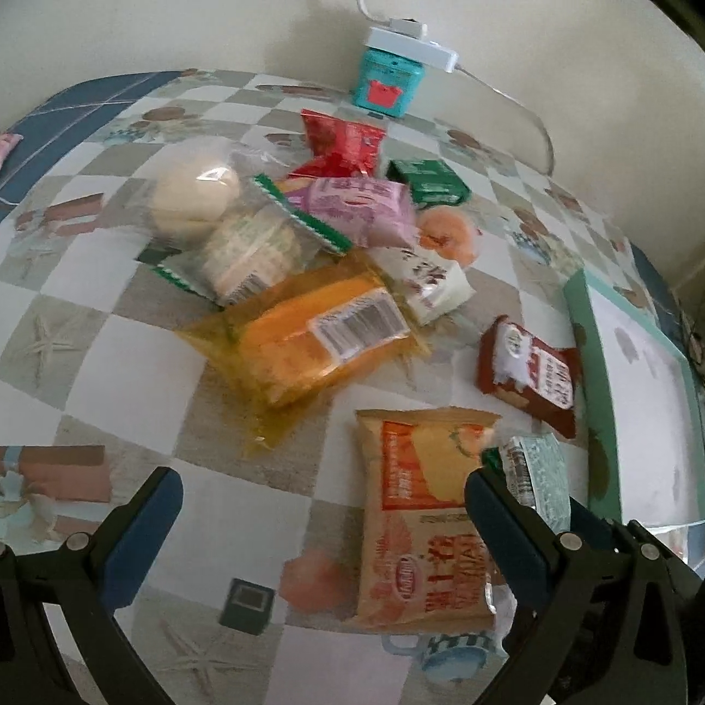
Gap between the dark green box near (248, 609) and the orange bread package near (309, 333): 6.0 centimetres
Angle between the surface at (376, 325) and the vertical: 79 deg
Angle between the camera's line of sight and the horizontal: 58 deg
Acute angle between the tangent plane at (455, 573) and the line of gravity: 71 deg
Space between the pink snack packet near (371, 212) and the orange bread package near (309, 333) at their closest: 1.1 centimetres
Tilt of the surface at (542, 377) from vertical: 85 deg
